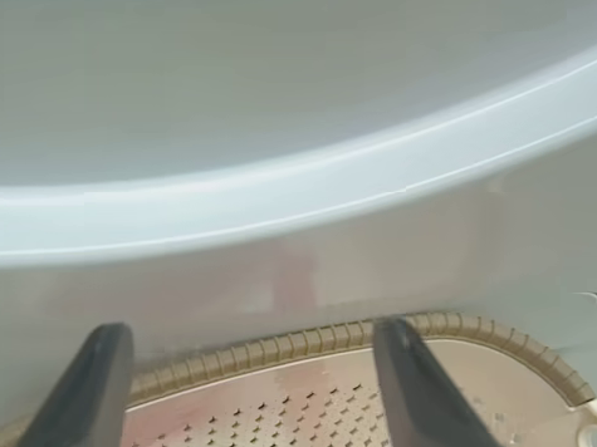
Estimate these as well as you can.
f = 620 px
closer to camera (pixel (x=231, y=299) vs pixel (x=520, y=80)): Pixel (x=520, y=80).
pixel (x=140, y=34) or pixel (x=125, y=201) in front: Pixel (x=140, y=34).
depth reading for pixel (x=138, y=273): 16.4 centimetres.
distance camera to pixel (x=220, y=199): 16.3 centimetres.
